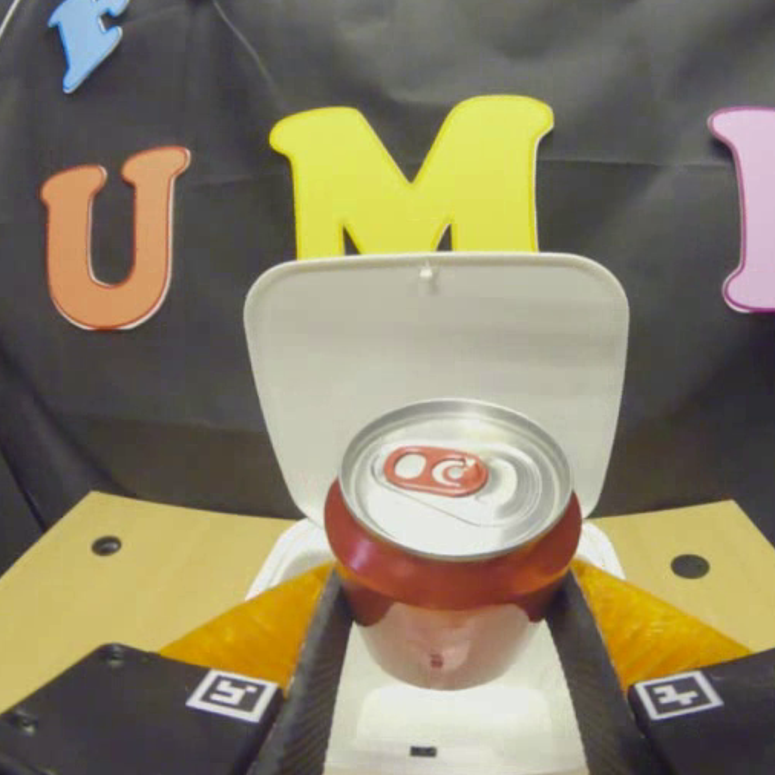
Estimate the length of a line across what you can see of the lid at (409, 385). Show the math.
Actual size ≈ 19.0 cm
Edges: (257, 389), (622, 381)
Size in the image = √((622 - 257)² + (389 - 381)²) = 365 px
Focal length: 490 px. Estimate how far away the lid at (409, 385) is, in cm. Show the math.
Distance from the camera = focal length · actual size / size in the image = 490 · 19.0 / 365 = 25.5 cm
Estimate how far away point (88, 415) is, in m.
0.652
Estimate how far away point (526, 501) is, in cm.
10.1
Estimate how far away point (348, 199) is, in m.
0.559
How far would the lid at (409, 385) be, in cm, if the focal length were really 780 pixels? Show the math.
Distance from the camera = focal length · actual size / size in the image = 780 · 19.0 / 365 = 40.6 cm
